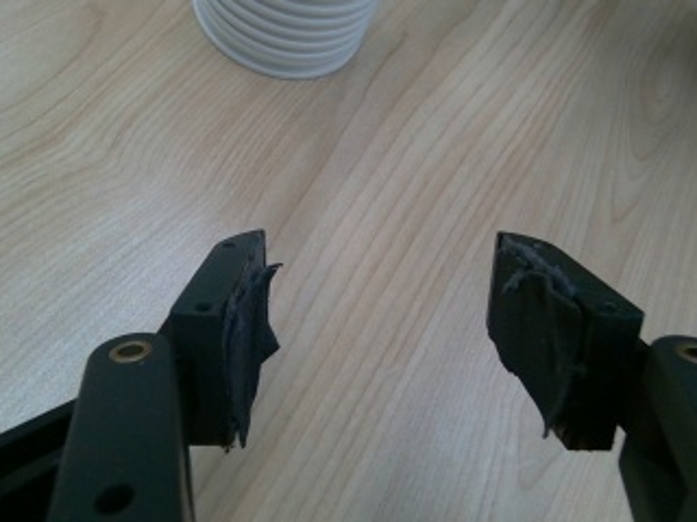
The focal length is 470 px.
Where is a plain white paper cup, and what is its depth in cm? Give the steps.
Position in the image: (292, 38)
Endpoints: (212, 39), (360, 39)
Size in pixels = 360 - 212 = 148 px
Physical size: about 5.8 cm
Distance from the camera = focal length * physical size / size in pixels = 470 * 5.8 / 148 = 18.4 cm
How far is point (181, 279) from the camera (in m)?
0.149
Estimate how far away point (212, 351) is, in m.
0.072
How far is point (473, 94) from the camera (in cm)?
21.7
